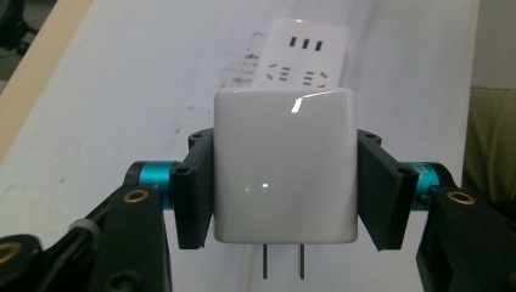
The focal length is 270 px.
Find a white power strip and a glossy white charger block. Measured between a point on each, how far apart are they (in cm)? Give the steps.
White power strip: at (302, 62), depth: about 27.7 cm
Glossy white charger block: at (285, 129), depth: about 9.0 cm
Difference in the image plane: about 9.0 cm
Depth difference = 27.7 - 9.0 = 18.7 cm
Straight-line distance = sqrt(difference in the image plane^2 + depth difference^2) = sqrt(9.0^2 + 18.7^2) = 20.8 cm
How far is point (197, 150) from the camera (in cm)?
8.8
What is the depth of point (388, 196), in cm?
7.5
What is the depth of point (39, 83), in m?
0.35
